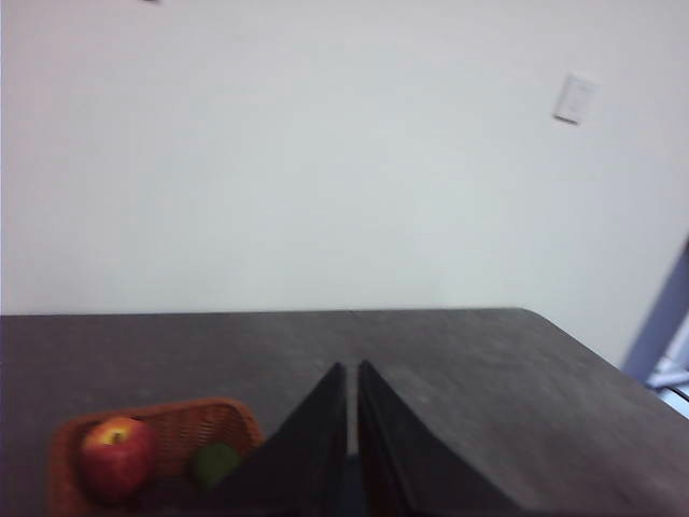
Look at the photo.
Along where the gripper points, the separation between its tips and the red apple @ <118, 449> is 25.4 cm.
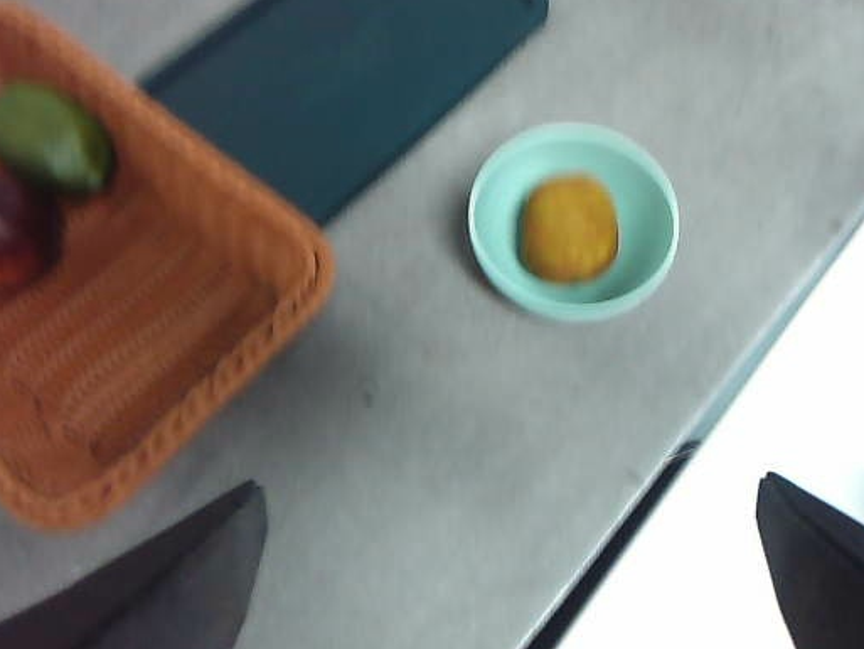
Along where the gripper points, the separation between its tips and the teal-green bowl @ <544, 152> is 36.5 cm.
